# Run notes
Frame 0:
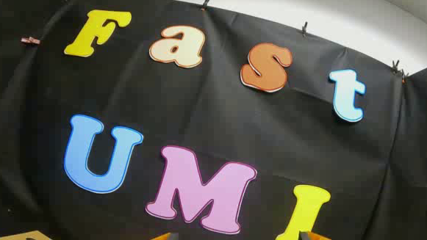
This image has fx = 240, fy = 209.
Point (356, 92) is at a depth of 883 millimetres.
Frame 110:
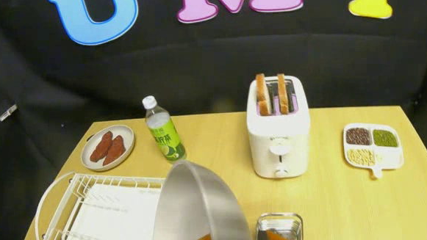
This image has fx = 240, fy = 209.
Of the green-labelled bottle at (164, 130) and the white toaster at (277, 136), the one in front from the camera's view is the white toaster.
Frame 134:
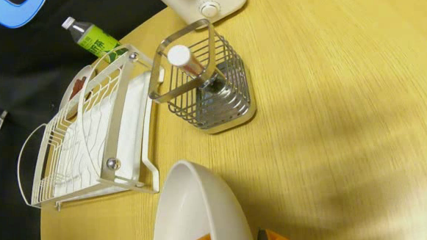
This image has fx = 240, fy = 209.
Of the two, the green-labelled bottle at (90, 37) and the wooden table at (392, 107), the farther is the green-labelled bottle.
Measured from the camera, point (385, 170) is 151 millimetres away.
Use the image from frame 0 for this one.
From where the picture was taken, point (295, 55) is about 932 millimetres away.
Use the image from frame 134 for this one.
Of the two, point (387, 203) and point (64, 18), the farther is point (64, 18).
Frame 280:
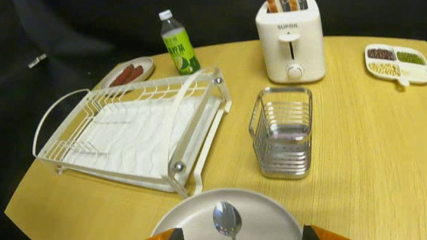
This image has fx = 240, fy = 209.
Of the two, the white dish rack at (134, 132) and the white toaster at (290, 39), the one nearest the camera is the white toaster.
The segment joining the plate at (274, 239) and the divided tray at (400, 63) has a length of 467 millimetres.
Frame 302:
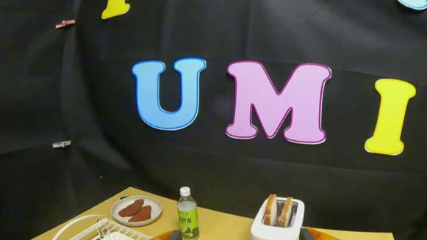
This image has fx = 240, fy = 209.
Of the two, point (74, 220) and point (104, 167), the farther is point (104, 167).
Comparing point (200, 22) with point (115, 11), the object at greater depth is point (115, 11).
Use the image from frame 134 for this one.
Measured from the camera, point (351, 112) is 193 millimetres away.
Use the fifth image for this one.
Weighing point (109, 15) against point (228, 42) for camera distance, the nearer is point (228, 42).
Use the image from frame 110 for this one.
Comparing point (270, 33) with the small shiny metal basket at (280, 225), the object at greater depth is point (270, 33).
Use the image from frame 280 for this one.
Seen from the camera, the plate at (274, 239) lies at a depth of 234 millimetres.
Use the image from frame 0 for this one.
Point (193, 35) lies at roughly 961 millimetres from the camera.
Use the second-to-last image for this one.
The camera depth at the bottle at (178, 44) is 527 millimetres.
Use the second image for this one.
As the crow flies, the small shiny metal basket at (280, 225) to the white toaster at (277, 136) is 177 millimetres.
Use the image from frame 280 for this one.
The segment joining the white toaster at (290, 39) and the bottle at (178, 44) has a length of 265 millimetres.
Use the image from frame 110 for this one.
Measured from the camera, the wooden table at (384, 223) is 328 millimetres away.
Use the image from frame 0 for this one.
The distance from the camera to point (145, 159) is 815 millimetres.
